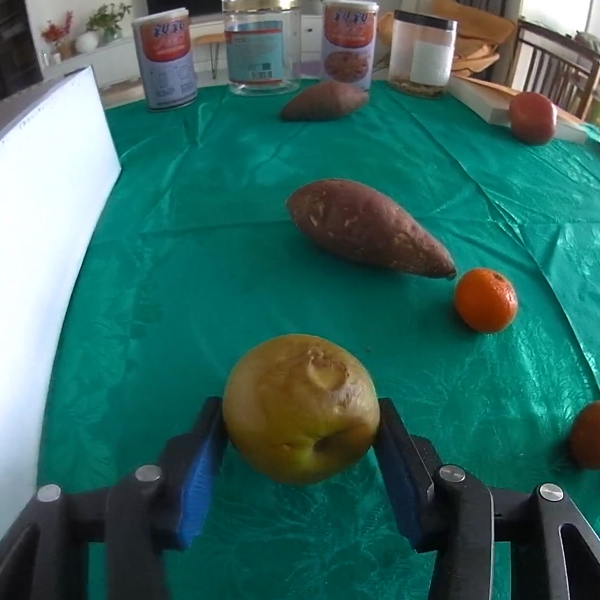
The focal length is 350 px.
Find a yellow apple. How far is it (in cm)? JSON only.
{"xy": [300, 402], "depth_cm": 9.6}
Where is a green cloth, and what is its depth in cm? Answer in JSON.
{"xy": [294, 581], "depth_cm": 9.9}
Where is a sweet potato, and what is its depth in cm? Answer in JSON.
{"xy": [353, 221], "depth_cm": 16.3}
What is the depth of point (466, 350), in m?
0.155
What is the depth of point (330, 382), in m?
0.101
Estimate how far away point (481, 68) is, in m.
1.270
